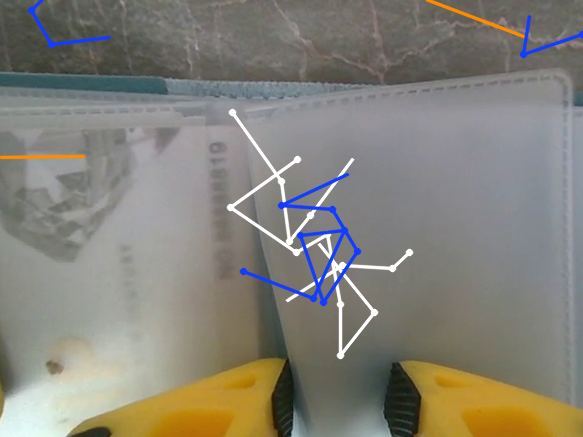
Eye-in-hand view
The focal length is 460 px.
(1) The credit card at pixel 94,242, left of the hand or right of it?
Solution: Left
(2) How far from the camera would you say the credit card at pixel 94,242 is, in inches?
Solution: 3.3 inches
